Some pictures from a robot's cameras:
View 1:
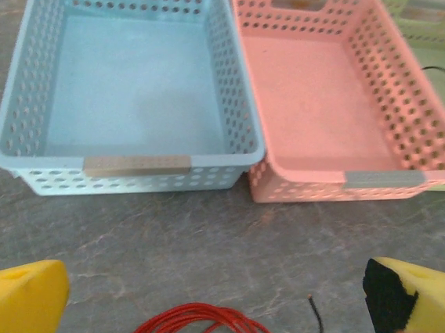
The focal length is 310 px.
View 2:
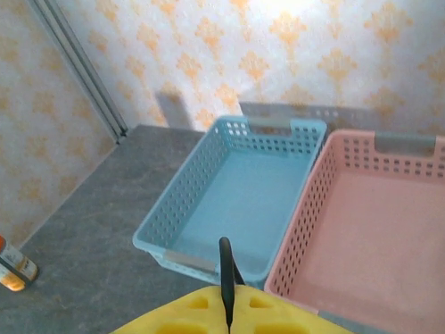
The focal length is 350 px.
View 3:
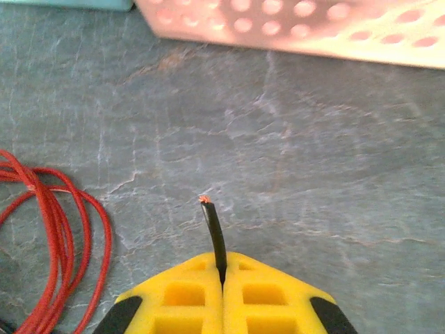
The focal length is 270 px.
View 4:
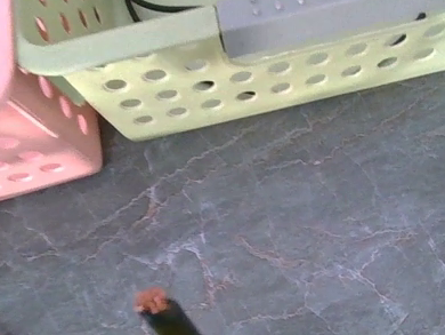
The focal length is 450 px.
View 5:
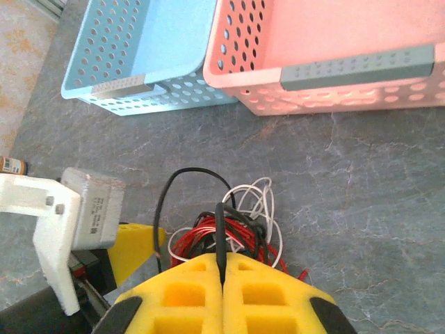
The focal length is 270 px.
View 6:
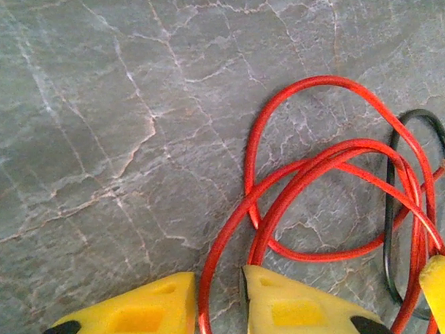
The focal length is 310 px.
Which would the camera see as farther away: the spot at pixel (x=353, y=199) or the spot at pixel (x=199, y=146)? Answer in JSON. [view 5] {"estimate": "spot at pixel (x=199, y=146)"}
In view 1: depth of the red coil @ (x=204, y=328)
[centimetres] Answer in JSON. {"estimate_cm": 26.0}
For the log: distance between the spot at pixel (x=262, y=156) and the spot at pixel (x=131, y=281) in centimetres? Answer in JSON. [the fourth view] {"estimate_cm": 8.0}
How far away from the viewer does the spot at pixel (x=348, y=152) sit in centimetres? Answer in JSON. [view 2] {"estimate_cm": 54.4}
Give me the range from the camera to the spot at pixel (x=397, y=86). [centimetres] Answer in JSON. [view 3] {"estimate_cm": 15.0}
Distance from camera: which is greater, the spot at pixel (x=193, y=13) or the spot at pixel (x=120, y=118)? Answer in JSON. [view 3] {"estimate": "spot at pixel (x=120, y=118)"}
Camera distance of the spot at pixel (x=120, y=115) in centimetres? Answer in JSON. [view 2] {"estimate_cm": 90.1}
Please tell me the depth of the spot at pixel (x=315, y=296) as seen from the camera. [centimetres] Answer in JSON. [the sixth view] {"estimate_cm": 7.1}
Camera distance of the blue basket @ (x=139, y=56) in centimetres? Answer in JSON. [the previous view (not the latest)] {"estimate_cm": 39.9}
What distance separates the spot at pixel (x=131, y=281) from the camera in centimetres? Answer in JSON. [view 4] {"estimate_cm": 19.3}
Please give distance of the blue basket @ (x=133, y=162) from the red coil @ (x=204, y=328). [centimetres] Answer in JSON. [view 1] {"estimate_cm": 15.2}
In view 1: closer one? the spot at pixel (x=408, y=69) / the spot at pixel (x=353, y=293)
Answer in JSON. {"estimate": "spot at pixel (x=353, y=293)"}
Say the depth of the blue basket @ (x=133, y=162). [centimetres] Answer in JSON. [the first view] {"estimate_cm": 22.9}
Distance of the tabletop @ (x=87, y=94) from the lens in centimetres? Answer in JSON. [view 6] {"estimate_cm": 7.8}
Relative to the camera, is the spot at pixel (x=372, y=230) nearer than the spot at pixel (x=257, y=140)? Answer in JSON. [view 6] {"estimate": false}
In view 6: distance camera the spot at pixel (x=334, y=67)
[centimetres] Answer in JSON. {"estimate_cm": 12.3}
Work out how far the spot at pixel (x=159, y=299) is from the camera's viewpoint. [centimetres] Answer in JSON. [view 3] {"estimate_cm": 6.4}
